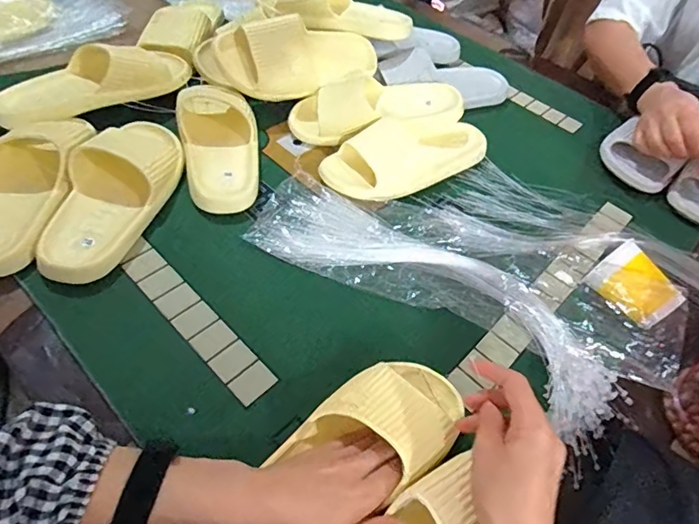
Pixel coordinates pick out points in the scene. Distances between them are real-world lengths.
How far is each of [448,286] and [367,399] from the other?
187mm

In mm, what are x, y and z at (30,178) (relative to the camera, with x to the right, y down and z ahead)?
(-385, -101, 587)

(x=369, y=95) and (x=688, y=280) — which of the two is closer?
(x=688, y=280)

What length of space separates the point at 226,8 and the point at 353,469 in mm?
826

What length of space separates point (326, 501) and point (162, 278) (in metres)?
0.296

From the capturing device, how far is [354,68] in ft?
2.441

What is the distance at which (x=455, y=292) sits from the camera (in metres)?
0.541

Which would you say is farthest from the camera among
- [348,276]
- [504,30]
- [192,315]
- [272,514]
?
[504,30]

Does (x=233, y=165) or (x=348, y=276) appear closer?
(x=348, y=276)

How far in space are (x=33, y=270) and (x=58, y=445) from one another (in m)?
0.268

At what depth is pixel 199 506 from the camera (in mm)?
325

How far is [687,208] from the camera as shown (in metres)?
0.677

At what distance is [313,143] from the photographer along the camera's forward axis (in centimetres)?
69.7

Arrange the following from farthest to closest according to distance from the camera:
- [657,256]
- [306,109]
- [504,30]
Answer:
[504,30] → [306,109] → [657,256]

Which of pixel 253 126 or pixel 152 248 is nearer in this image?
pixel 152 248

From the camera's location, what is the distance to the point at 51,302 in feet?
1.592

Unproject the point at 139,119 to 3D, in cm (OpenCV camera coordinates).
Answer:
(-28.0, -19.1, 64.6)

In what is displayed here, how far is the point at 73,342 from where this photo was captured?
468 mm

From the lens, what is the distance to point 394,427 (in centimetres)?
39.2

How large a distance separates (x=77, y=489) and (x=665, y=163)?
798 millimetres

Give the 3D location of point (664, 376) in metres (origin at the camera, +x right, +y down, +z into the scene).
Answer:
(0.271, 0.098, 0.420)

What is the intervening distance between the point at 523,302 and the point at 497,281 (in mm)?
34

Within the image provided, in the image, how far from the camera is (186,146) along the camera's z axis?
0.617 meters
